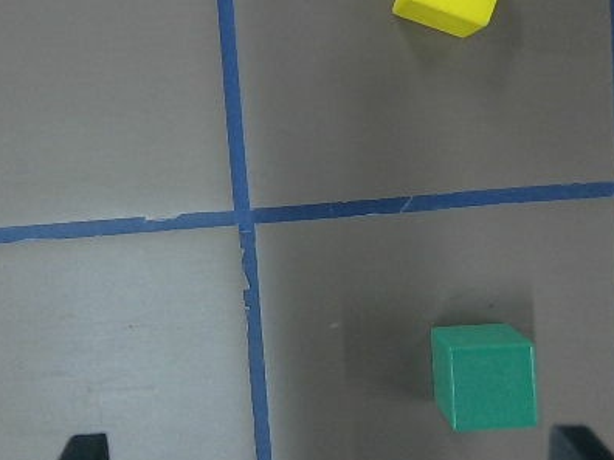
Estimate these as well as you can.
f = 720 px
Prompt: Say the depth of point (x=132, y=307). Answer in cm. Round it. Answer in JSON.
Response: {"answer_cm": 46}

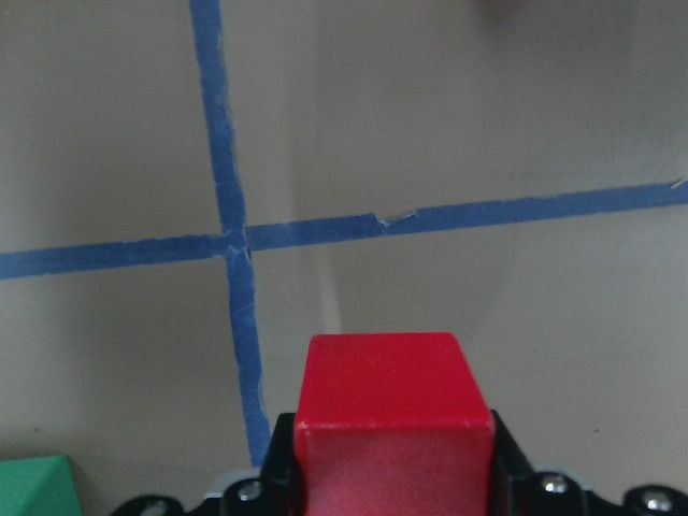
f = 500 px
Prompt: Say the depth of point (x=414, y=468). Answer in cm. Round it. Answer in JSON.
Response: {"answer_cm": 13}

